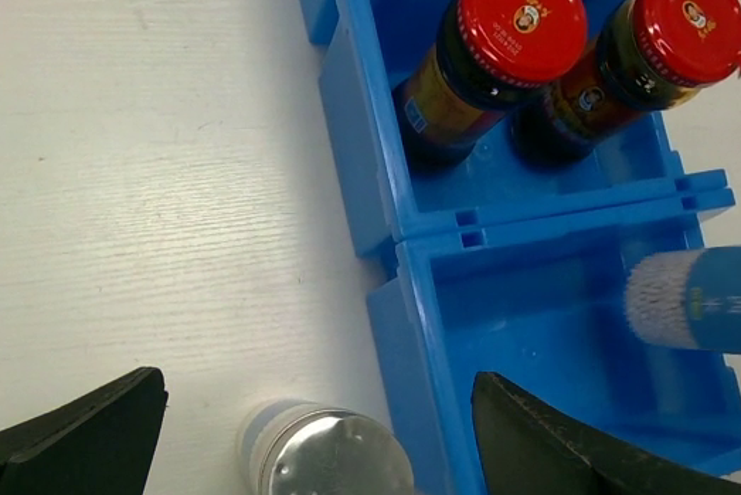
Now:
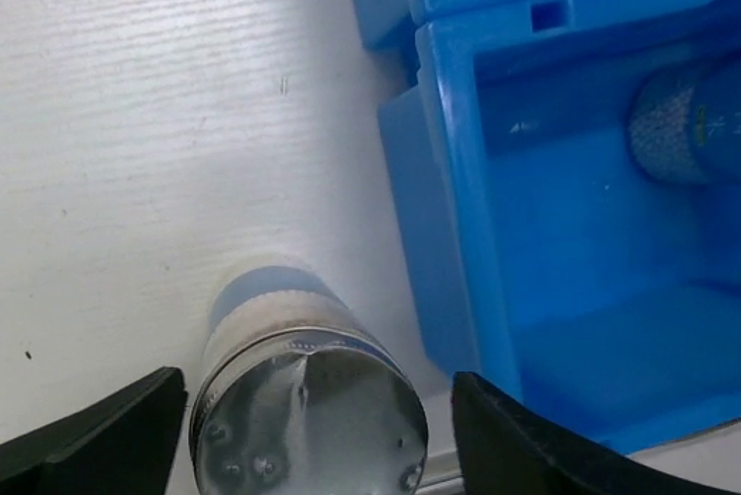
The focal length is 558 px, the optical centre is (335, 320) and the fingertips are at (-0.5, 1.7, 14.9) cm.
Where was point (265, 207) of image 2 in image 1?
[284, 362]
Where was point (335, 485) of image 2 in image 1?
out of view
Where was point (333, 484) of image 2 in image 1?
out of view
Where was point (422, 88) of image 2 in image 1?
[401, 278]
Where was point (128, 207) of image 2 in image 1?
[183, 359]
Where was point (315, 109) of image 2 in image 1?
[322, 295]
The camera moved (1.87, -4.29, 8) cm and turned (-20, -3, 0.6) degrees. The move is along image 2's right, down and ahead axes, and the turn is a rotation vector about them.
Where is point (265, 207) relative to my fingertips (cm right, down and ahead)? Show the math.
Match in image 1: (284, 362)
Lens distortion: small
With the camera's turn undone = (284, 362) rotated by (20, 3, -0.6) degrees = (312, 164)
Parallax in x = 312 − 265 = 47 px
Pixels from centre = 312 − 335 = -23 px
Depth = (focal length × move right − pixels from centre × move ahead) ÷ parallax = (558 × 1.87 − (-23) × 8) ÷ 47 = (1043.46 − (-184)) ÷ 47 = 1227.46 ÷ 47 = 26.1 cm
Right of the camera = (x − centre x) × depth ÷ focal length = (265 − 335) × 26.1 ÷ 558 = -3.3 cm
Down from the camera = (y − centre y) × depth ÷ focal length = (207 − 320) × 26.1 ÷ 558 = -5.3 cm
Offset = (right, down, depth) − fingertips = (-3.3, -5.3, 26.1) − (-0.5, 1.7, 14.9) = (-2.8, -7.0, 11.2) cm
Between the fingers? no
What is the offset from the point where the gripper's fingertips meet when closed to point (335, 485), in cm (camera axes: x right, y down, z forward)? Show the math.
Match in image 1: out of view, so can't triangulate
Depth by eye ≈ 13.3 cm
Right of the camera = (x − centre x) × depth ÷ focal length = (335 − 335) × 13.3 ÷ 558 = 0.0 cm
Down from the camera = (y − centre y) × depth ÷ focal length = (485 − 320) × 13.3 ÷ 558 = 3.9 cm
Offset = (right, down, depth) − fingertips = (0.0, 3.9, 13.3) − (-0.5, 1.7, 14.9) = (0.5, 2.2, -1.6) cm
Between the fingers? maybe
